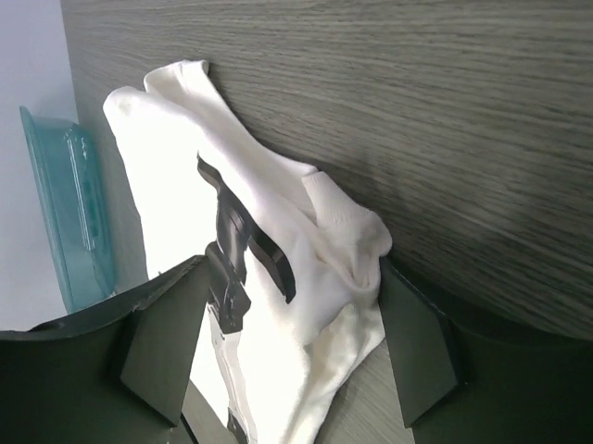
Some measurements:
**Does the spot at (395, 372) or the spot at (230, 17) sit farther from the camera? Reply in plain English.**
The spot at (230, 17) is further.

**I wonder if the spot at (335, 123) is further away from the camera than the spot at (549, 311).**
Yes.

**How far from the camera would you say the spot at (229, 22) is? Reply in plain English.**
Close to 20.4 cm.

